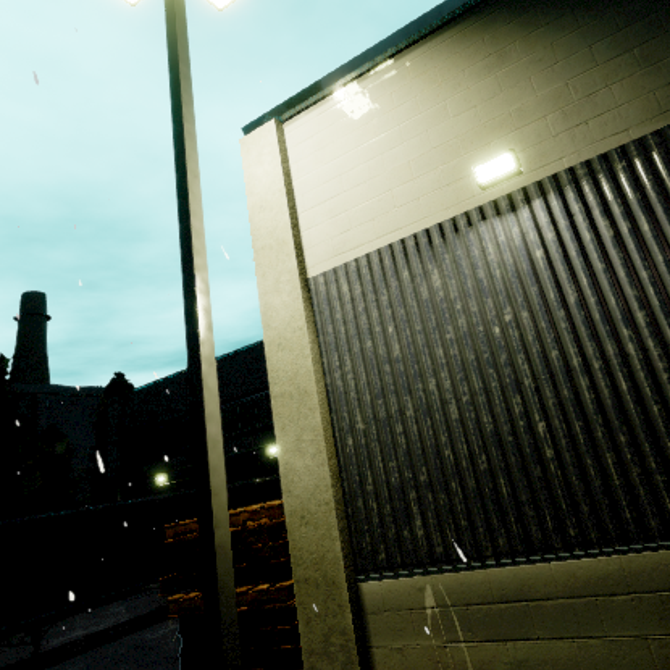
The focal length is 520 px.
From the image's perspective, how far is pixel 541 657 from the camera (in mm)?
4776

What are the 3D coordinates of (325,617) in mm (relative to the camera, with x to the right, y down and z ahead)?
(-77, 2880, 5820)

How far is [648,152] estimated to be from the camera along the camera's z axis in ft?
15.0

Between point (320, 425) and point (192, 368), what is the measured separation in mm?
1903

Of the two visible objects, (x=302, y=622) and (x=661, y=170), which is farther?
(x=302, y=622)

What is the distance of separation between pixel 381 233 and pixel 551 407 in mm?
2751

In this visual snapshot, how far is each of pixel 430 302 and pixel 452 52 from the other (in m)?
3.14

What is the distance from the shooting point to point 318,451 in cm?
611

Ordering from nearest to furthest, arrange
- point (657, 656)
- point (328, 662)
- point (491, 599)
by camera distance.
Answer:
point (657, 656) < point (491, 599) < point (328, 662)

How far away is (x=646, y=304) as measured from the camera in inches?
177

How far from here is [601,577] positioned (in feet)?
15.0

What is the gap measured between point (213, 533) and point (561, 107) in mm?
5224

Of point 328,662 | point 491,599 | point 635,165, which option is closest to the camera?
point 635,165

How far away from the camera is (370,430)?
5978mm

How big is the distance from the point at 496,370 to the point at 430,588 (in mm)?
2227

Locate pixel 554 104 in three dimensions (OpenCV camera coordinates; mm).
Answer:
(2359, -2481, 5136)

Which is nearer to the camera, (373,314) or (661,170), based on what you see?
(661,170)

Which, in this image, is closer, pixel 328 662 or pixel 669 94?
pixel 669 94

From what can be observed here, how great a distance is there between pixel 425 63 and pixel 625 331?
402 cm

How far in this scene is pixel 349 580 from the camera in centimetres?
578

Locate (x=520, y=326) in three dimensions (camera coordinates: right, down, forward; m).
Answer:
(1.88, -0.10, 5.13)

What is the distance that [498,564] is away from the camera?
197 inches

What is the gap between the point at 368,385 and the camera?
6.05 metres
